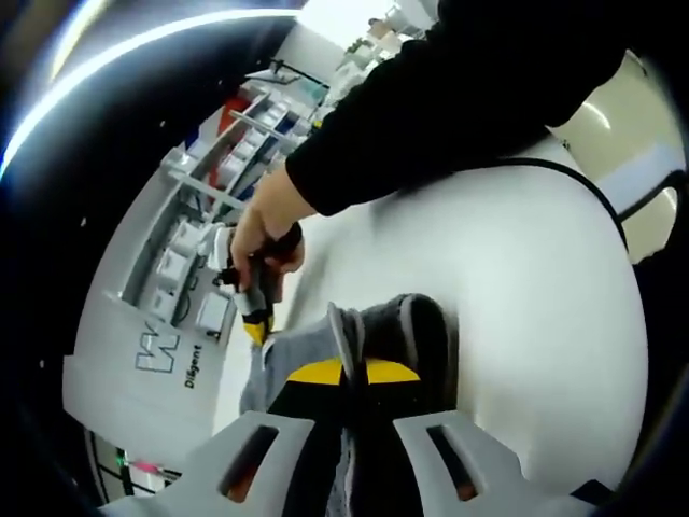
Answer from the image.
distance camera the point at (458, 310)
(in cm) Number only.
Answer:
12.7
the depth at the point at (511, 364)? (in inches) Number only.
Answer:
3.3
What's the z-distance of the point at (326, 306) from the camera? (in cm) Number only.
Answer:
26.5
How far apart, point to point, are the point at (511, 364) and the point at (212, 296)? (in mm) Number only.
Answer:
2485
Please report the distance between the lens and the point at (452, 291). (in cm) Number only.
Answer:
13.6
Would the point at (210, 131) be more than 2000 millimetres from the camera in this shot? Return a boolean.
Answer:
true
